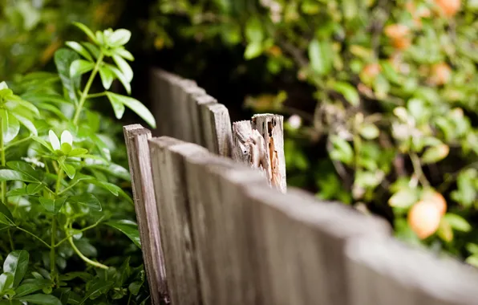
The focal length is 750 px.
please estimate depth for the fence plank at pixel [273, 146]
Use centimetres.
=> 91.1
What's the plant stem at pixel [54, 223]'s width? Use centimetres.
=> 0.5
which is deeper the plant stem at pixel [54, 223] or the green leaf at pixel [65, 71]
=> green leaf
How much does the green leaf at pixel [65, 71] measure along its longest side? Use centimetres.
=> 8.0
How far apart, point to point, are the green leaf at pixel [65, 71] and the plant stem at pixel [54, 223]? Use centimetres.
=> 26.5
